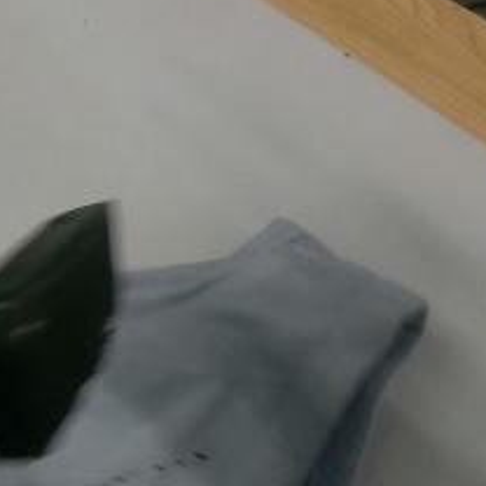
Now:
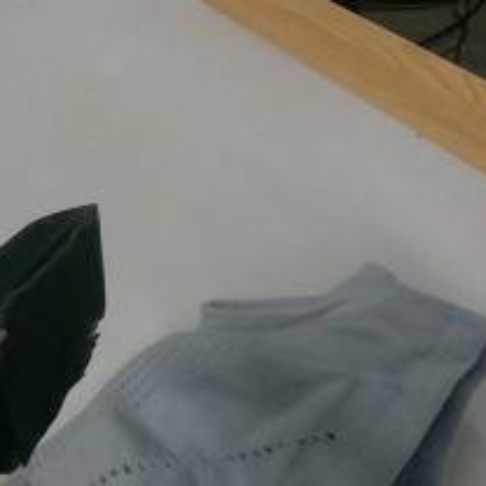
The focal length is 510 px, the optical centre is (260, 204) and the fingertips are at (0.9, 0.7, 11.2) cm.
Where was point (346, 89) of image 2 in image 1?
out of view
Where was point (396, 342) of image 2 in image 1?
[289, 326]
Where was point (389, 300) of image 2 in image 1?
[284, 271]
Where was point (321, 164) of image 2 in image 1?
[229, 92]
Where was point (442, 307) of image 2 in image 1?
[350, 277]
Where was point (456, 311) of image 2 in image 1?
[369, 282]
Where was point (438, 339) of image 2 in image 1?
[340, 323]
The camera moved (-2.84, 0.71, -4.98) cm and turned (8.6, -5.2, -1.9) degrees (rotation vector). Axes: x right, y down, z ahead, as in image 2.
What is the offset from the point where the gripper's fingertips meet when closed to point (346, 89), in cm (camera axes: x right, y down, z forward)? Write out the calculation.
Match in image 1: out of view, so can't triangulate
Depth: about 34.9 cm
Right of the camera = (x - centre x) * depth / focal length = (346 - 260) * 34.9 / 510 = 5.9 cm
Down from the camera = (y - centre y) * depth / focal length = (89 - 204) * 34.9 / 510 = -7.9 cm
From the fingertips = (right, down, depth) - fingertips = (5.9, -7.9, 34.9) - (0.9, 0.7, 11.2) = (5.0, -8.6, 23.7) cm
Would the fingertips close on that exact spot? no
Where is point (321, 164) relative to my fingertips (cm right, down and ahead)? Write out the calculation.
Match in image 1: (229, 92)
Lens distortion: small
Corrected for the turn = (229, 92) rotated by (-8.6, 5.2, 1.9) degrees = (278, 170)
Disparity in x = 278 - 321 = -43 px
Pixels from centre = 278 - 260 = 18 px
Depth = (focal length * move right - pixels from centre * move ahead) / disparity = (510 * (-2.84) - 18 * (-4.98)) / (-43) = (-1448.4 - (-89.64)) / (-43) = -1358.76 / (-43) = 31.6 cm
Right of the camera = (x - centre x) * depth / focal length = (321 - 260) * 31.6 / 510 = 3.8 cm
Down from the camera = (y - centre y) * depth / focal length = (164 - 204) * 31.6 / 510 = -2.5 cm
From the fingertips = (right, down, depth) - fingertips = (3.8, -2.5, 31.6) - (0.9, 0.7, 11.2) = (2.9, -3.2, 20.4) cm
Would the fingertips close on that exact spot? no
